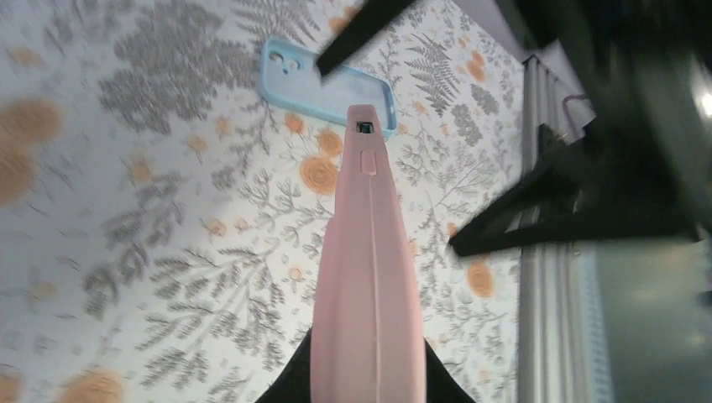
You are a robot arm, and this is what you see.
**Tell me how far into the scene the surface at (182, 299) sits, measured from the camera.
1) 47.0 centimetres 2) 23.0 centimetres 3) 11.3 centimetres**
2)

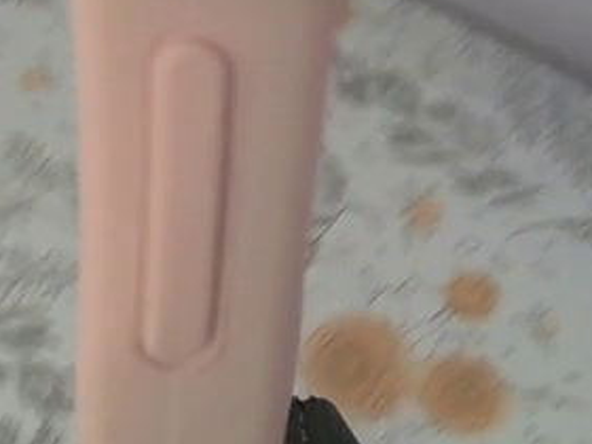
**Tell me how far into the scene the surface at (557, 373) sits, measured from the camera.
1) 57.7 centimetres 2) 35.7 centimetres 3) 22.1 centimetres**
2)

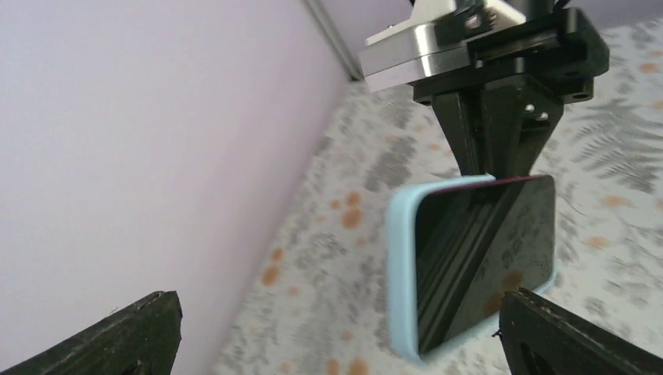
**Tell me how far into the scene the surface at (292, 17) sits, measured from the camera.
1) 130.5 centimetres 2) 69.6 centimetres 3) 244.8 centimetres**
2)

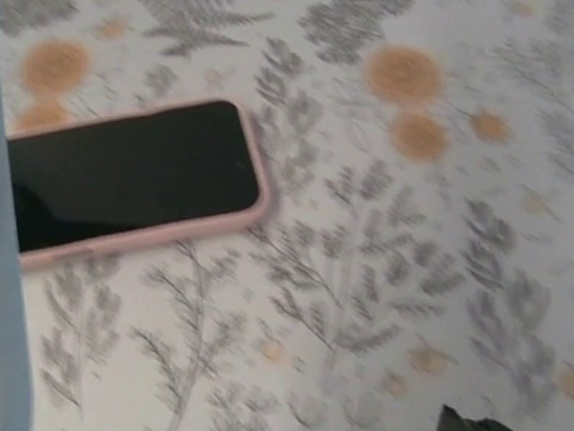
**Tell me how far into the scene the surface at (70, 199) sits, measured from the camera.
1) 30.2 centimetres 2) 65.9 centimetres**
1)

